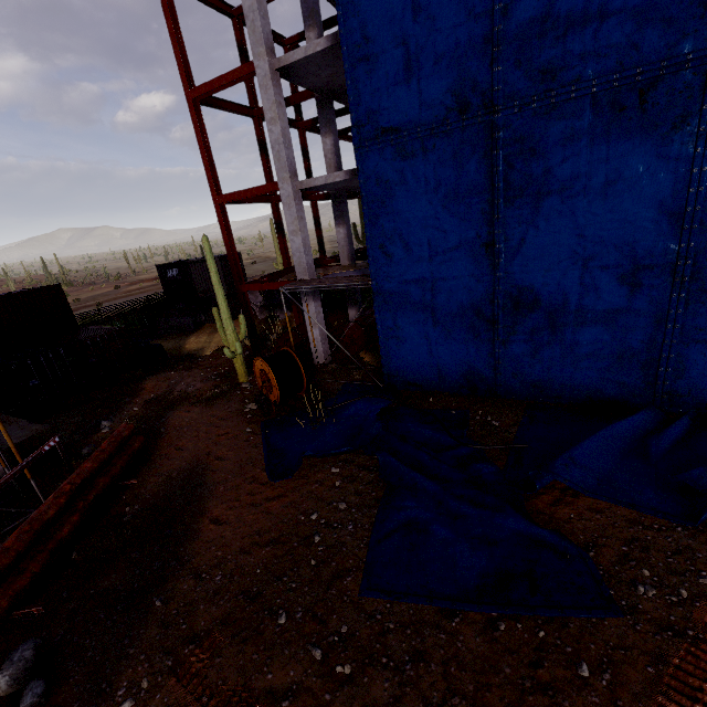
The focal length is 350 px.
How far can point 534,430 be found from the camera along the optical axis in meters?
9.59

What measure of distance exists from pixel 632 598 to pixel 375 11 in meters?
13.6

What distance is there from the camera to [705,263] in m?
8.08

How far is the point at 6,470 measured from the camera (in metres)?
9.52

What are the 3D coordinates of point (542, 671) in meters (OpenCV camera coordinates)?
(2.56, 4.30, 4.79)

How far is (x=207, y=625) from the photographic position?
19.8 ft

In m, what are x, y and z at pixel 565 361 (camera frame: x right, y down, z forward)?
(6.10, 0.24, 10.19)

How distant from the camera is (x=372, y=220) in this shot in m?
11.1

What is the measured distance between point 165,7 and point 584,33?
590 inches

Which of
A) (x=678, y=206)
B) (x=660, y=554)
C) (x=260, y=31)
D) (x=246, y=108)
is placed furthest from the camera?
(x=246, y=108)

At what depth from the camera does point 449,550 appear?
260 inches

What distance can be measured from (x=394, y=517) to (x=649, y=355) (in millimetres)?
7840

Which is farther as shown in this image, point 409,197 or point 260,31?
point 260,31

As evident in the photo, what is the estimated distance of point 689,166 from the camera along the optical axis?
7.60 meters

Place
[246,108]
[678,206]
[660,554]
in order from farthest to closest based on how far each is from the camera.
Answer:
1. [246,108]
2. [678,206]
3. [660,554]

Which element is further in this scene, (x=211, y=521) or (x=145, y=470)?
(x=145, y=470)

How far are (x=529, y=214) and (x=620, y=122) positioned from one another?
8.00 feet

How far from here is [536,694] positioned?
15.1 ft

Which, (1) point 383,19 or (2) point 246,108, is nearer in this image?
(1) point 383,19

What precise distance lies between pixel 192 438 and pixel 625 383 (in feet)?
43.6

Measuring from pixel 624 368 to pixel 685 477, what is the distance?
10.8ft

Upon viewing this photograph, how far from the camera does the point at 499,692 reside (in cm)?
468

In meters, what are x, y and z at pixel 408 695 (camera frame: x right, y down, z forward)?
(0.74, 4.60, 4.75)
